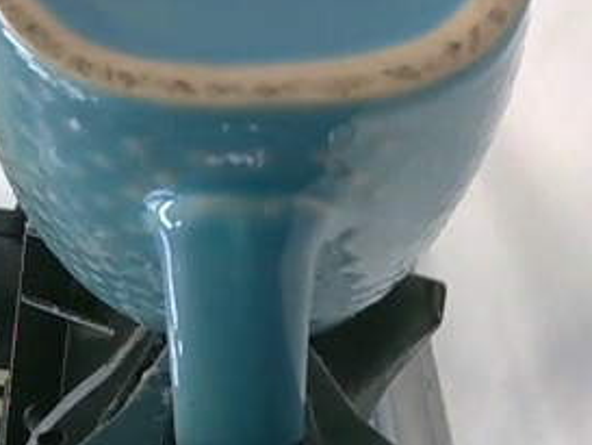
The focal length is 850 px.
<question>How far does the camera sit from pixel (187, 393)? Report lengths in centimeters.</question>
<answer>About 10.8 cm.</answer>
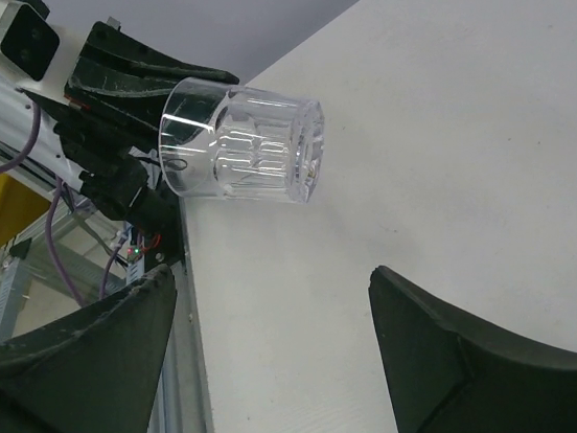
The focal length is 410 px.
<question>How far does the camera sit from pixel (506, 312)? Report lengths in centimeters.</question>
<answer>About 32.4 cm.</answer>
